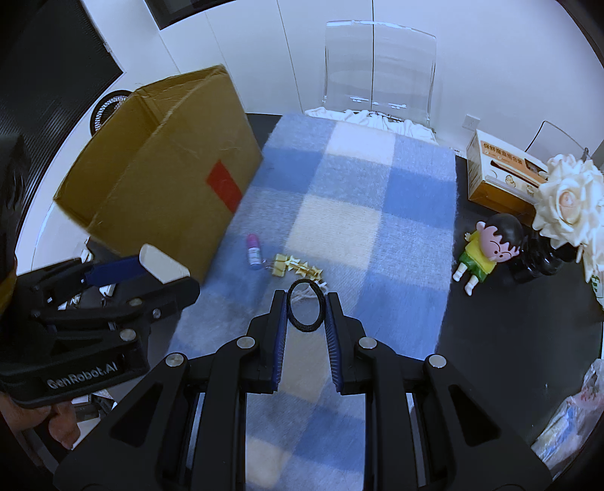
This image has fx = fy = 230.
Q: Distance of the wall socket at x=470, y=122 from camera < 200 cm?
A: yep
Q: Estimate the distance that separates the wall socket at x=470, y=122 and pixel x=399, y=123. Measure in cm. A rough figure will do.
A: about 52 cm
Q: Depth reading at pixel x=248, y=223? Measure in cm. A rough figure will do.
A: about 39 cm
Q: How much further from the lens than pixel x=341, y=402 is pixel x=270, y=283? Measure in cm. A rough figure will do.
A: about 8 cm
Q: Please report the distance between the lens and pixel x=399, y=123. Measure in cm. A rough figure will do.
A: about 80 cm
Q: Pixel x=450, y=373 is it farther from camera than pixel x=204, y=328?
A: nope
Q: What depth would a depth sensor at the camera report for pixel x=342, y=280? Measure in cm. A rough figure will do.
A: about 33 cm
